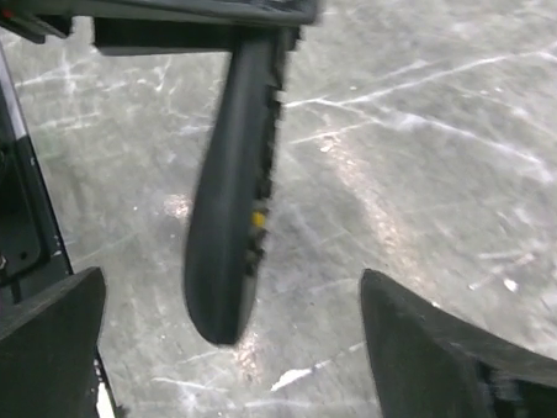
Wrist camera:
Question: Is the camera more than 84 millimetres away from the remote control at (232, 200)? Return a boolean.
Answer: true

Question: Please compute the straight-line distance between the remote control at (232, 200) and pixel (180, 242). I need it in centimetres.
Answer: They're about 20.8 centimetres apart.

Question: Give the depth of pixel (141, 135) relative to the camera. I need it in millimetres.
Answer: Roughly 375 millimetres from the viewpoint.

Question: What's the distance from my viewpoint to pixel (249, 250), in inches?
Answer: The camera is 5.7 inches from pixel (249, 250).

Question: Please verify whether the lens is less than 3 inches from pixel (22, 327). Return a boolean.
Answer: false

